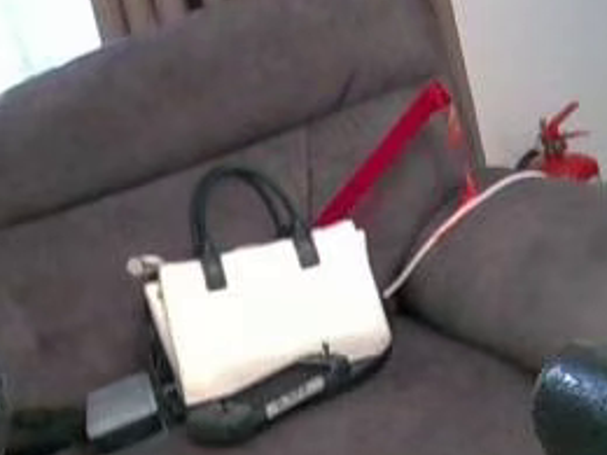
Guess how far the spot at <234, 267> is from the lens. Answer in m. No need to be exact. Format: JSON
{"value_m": 1.2}

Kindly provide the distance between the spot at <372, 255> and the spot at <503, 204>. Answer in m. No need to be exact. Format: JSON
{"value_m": 0.2}

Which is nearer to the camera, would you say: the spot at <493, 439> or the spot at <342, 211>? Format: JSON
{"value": "spot at <493, 439>"}

